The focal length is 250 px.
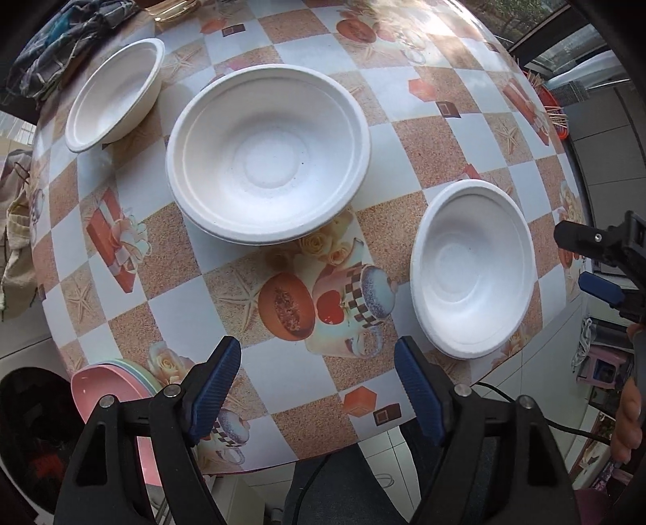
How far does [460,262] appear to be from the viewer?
18.3 cm

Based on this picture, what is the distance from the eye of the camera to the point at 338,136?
0.152m

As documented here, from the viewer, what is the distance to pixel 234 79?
124 millimetres

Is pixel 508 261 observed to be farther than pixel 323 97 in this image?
Yes

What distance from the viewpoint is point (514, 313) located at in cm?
15.2

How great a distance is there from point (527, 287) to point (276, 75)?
25.4 cm

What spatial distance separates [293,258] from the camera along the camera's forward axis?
0.585 ft

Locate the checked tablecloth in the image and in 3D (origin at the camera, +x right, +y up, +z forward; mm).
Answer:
(408, 133), at (77, 120, 177)

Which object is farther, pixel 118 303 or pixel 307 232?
pixel 118 303

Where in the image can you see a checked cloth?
[60, 48]

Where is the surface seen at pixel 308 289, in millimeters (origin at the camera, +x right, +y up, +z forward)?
(-7, -10, 181)

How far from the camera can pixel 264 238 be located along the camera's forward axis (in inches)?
5.20

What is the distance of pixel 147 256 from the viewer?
0.170 meters

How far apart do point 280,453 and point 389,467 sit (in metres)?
0.961

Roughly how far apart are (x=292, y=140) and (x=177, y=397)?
0.594 ft

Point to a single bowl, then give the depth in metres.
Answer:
[472,268], 0.185 metres

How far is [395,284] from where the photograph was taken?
18.5 centimetres

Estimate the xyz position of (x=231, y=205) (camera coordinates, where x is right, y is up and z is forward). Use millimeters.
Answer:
(-61, 50, 167)

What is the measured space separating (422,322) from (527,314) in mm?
172
